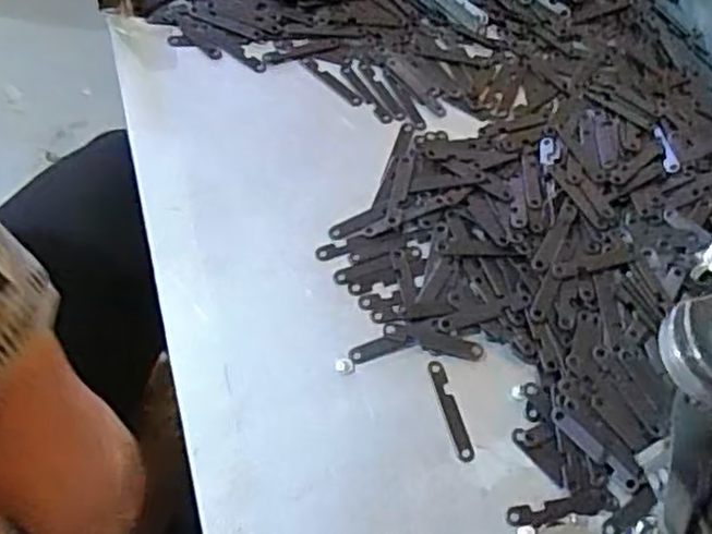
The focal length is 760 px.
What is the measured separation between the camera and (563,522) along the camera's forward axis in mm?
351

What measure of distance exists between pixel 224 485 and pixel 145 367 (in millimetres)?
235

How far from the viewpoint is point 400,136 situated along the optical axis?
45.7 centimetres

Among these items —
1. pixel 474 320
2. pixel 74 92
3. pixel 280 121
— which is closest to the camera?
pixel 474 320

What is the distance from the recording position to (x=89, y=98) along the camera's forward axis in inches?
57.73

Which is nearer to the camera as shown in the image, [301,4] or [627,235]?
[627,235]

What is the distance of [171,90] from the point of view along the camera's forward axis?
460 mm

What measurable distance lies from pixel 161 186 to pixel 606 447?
0.27 m

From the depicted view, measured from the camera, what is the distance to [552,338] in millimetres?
391

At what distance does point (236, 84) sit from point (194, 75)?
1.03 inches

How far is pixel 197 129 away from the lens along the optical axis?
0.44 meters

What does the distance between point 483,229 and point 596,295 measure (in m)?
0.07

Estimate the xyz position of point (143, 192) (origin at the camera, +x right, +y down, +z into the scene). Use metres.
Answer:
(-0.118, -0.041, 0.420)

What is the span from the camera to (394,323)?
39.4 cm

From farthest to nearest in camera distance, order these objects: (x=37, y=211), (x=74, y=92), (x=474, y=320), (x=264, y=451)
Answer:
(x=74, y=92), (x=37, y=211), (x=474, y=320), (x=264, y=451)

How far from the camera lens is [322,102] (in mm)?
470

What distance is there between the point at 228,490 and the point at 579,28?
1.259ft

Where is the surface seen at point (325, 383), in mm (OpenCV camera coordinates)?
(-15, 58, 378)

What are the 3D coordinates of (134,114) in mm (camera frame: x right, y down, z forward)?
(-131, -90, 447)

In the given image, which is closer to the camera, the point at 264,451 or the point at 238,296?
the point at 264,451

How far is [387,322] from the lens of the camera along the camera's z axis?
1.296 feet

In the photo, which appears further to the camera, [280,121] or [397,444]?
[280,121]

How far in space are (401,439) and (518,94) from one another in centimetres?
24.3
